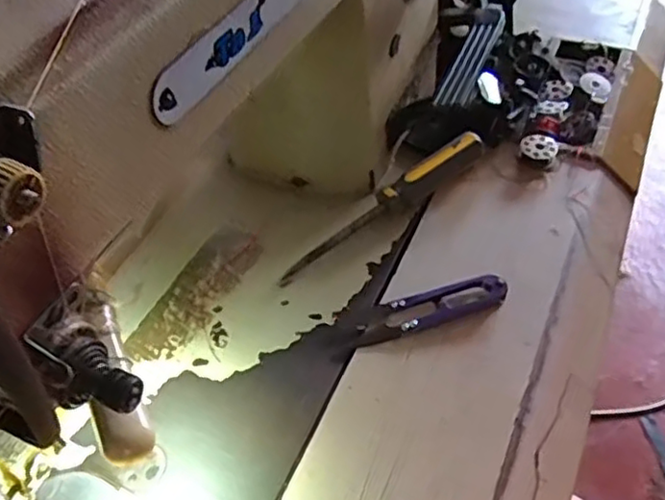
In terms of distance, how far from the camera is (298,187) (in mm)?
461

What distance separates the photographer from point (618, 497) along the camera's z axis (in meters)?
1.05

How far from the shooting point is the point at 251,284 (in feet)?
1.32

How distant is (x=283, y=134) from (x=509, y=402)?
0.22 m

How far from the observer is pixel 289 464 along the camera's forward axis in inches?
12.74

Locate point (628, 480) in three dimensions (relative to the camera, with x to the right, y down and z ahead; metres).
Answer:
(0.478, 0.371, 1.062)

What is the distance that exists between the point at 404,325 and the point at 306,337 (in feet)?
0.18

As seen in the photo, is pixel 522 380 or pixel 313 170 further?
pixel 313 170

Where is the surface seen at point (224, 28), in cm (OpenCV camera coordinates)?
(-4.0, -8.1, 24.1)

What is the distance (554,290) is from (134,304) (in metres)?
0.25

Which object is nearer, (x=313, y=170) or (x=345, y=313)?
(x=345, y=313)

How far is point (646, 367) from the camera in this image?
3.927ft

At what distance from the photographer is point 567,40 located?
1.831 ft

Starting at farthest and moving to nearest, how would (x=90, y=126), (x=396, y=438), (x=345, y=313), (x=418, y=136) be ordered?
(x=418, y=136) > (x=345, y=313) > (x=396, y=438) > (x=90, y=126)

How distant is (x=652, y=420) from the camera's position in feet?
3.75

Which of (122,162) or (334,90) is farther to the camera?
(334,90)

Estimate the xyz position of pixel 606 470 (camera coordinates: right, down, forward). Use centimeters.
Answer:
(44.7, 36.0, 107.4)

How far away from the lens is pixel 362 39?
37.0 cm

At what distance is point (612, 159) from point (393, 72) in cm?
17.3

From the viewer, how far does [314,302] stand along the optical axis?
390 mm

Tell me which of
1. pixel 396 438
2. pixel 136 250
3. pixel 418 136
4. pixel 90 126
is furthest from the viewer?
pixel 418 136

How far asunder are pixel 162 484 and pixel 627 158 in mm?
381

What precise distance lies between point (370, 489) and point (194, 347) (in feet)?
0.41
